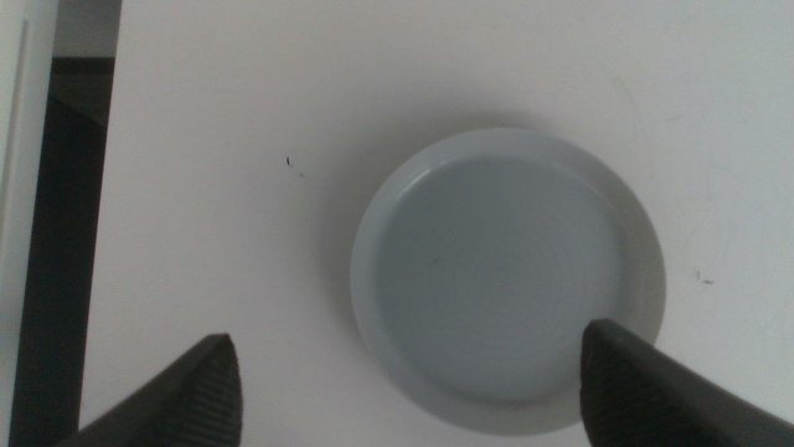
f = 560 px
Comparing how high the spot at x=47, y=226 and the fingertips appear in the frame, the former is higher.
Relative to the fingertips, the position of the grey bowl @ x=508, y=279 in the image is higher.
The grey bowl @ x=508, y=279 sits 23 centimetres from the gripper's fingertips.
